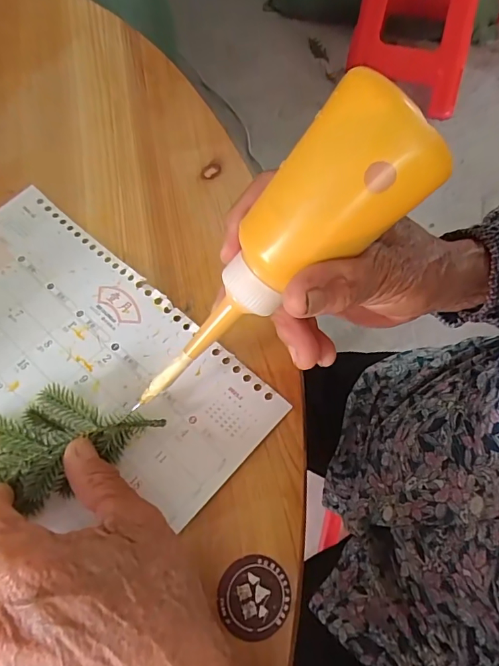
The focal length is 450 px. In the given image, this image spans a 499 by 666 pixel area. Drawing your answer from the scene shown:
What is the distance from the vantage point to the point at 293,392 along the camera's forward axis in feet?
0.838

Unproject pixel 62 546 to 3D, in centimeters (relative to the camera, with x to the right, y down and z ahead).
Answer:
(-7.3, 8.6, 18.7)

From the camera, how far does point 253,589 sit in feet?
0.703

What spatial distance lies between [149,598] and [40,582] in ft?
0.134

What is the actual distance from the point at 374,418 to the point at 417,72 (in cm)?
115.6

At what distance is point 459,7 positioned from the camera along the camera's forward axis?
1.040 meters

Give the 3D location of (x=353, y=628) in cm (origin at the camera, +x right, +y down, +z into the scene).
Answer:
(9.2, 25.3, 37.6)

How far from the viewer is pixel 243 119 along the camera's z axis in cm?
131.0

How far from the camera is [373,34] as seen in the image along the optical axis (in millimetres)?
1137

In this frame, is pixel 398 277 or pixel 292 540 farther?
pixel 292 540

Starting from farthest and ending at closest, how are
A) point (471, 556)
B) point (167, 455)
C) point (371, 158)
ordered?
point (471, 556)
point (167, 455)
point (371, 158)

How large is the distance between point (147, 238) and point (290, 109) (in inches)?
46.55

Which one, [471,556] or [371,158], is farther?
[471,556]

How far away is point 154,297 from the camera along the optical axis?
0.943 ft

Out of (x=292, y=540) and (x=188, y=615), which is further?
(x=292, y=540)

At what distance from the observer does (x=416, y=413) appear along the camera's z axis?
1.209 feet

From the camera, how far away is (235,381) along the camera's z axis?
0.262 metres

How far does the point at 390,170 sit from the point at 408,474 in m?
0.267

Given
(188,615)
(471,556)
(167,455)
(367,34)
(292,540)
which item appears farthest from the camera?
(367,34)

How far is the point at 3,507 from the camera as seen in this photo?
20.4 cm

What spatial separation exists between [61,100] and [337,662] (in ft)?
1.834

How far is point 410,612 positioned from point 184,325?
29.9 cm

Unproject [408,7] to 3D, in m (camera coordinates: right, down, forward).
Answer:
(0.474, -0.956, 1.263)
